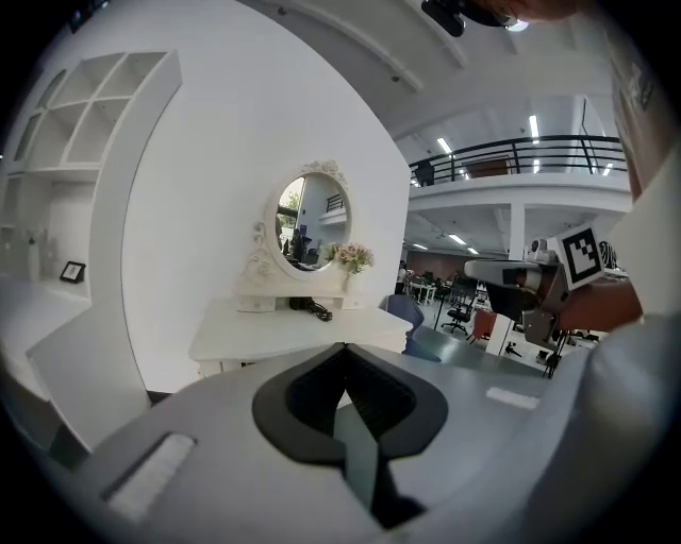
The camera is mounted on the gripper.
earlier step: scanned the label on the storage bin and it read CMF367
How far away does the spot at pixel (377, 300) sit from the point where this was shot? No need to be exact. 1291 mm
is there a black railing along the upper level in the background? yes, there's a black railing along the upper level.
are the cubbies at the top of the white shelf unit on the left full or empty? empty
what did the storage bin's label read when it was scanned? CMF367
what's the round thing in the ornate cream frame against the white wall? a mirror
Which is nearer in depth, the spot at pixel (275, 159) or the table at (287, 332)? the table at (287, 332)
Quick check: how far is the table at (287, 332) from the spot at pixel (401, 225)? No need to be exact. 1243 mm
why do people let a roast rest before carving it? resting lets the juices settle back into the meat so it stays moist when you cut it.
